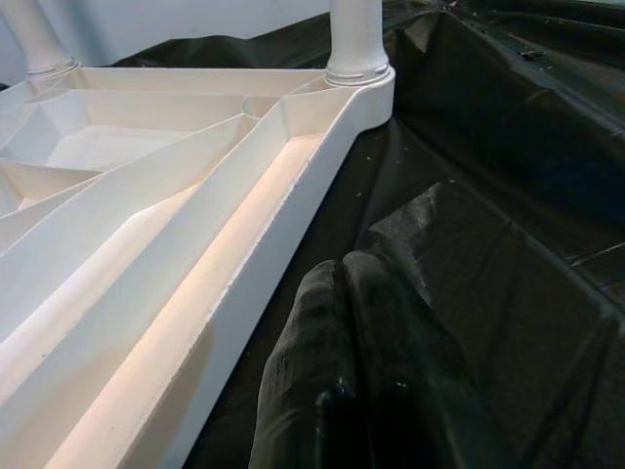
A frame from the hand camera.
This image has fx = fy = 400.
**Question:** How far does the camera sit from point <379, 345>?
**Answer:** 62 mm

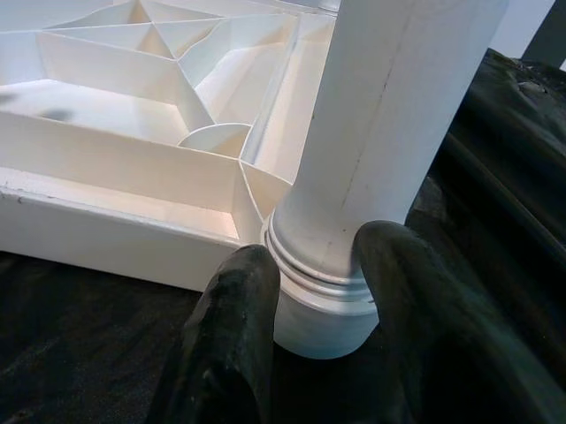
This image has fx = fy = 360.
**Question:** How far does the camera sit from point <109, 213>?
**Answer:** 113 mm

